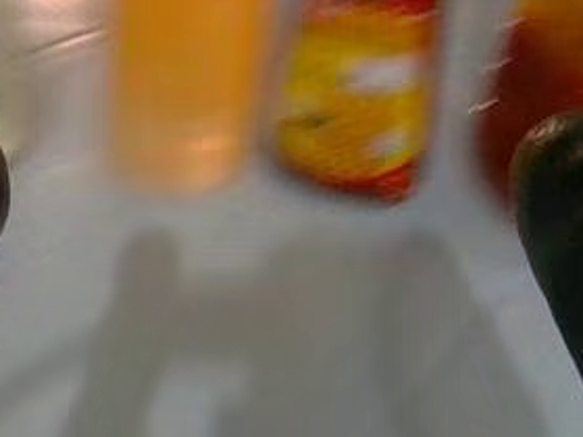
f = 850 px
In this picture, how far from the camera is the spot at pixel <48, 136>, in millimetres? 288 mm
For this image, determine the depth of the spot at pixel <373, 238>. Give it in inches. 10.5 in
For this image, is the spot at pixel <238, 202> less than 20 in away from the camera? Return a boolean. True
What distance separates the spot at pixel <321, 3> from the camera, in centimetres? 24.1 cm
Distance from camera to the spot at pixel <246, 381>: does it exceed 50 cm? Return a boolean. False
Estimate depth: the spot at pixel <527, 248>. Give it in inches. 4.0 in
